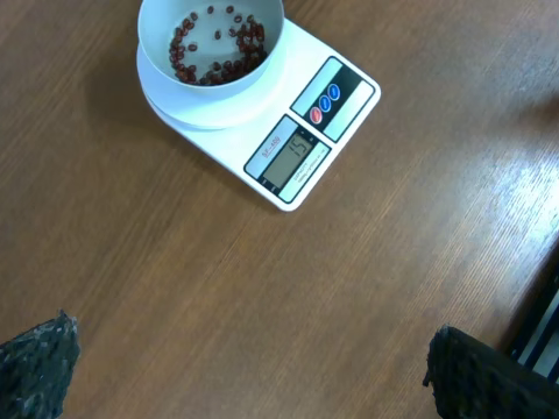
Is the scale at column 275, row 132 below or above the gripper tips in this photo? Above.
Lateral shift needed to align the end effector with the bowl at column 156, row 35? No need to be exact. 9 cm to the left.
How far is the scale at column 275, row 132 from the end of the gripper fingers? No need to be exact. 28 cm.
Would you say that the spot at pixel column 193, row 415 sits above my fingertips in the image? No.
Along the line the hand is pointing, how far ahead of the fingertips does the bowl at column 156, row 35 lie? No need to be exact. 29 cm.
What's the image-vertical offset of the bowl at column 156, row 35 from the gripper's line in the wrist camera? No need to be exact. 6 cm up.
